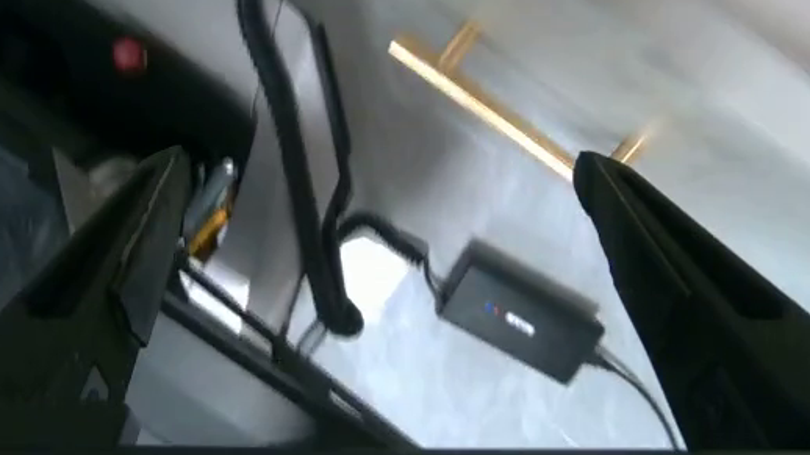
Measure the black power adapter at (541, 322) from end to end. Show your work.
Physical size ≈ 22.8 cm
Opposite edges: (451, 274), (594, 351)
Size in pixels = sqrt((594 - 451)^2 + (351 - 274)^2) = 162 px
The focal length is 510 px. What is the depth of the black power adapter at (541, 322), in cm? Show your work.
Distance from the camera = focal length * physical size / size in pixels = 510 * 22.8 / 162 = 71.8 cm
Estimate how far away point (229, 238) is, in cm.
51.4
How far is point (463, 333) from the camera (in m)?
0.794
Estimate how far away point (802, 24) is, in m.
0.300
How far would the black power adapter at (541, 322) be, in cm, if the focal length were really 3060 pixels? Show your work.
Distance from the camera = focal length * physical size / size in pixels = 3060 * 22.8 / 162 = 430.7 cm
